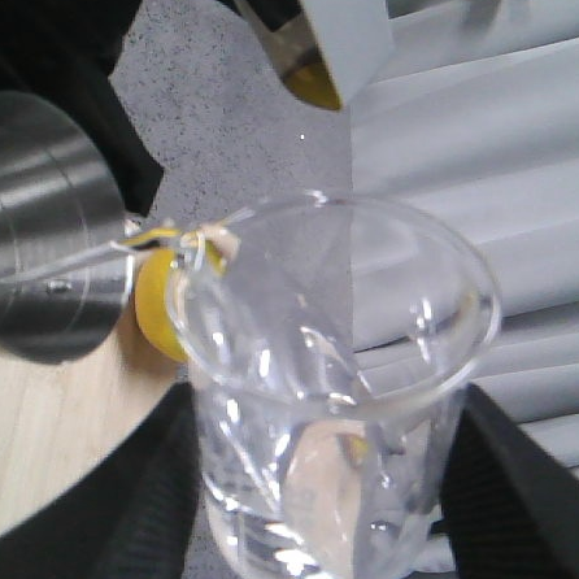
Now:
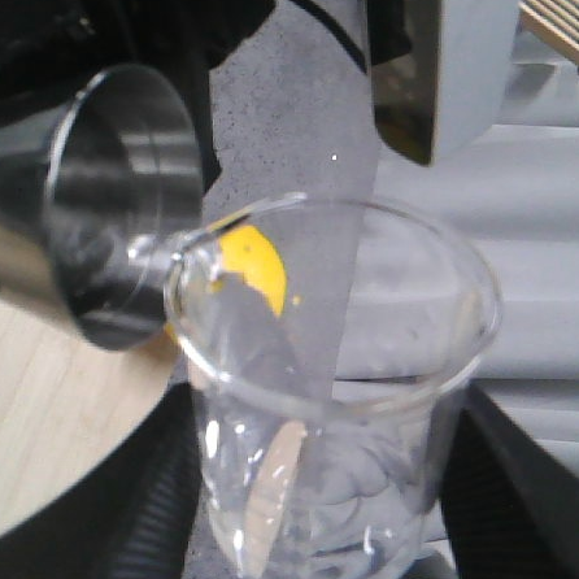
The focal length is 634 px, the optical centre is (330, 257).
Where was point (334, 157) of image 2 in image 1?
[302, 137]
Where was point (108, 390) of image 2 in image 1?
[111, 415]
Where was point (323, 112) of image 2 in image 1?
[279, 95]
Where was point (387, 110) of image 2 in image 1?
moved
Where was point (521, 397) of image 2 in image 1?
[540, 328]
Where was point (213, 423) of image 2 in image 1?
moved
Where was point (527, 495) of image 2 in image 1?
on the gripper
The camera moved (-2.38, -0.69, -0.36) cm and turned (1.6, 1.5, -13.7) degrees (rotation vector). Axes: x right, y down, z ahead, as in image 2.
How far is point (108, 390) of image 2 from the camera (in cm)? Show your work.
In image 1: (111, 415)
Lens distortion: small
Without the rotation = (111, 415) rotated by (-1.6, -1.5, 13.7) degrees = (57, 376)
Disparity in x = 57 - 108 = -51 px
Pixels from centre = 57 - 330 = -273 px
Depth = (focal length * move right - pixels from centre * move ahead) / disparity = (634 * (-2.38) - (-273) * (-0.36)) / (-51) = (-1508.92 - 98.28) / (-51) = -1607.2 / (-51) = 31.5 cm
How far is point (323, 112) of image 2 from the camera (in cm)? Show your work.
In image 1: (279, 95)
Lens distortion: small
Without the rotation = (279, 95) rotated by (-1.6, -1.5, 13.7) degrees = (300, 104)
Disparity in x = 300 - 323 = -23 px
Pixels from centre = 300 - 330 = -30 px
Depth = (focal length * move right - pixels from centre * move ahead) / disparity = (634 * (-2.38) - (-30) * (-0.36)) / (-23) = (-1508.92 - 10.8) / (-23) = -1519.72 / (-23) = 66.1 cm
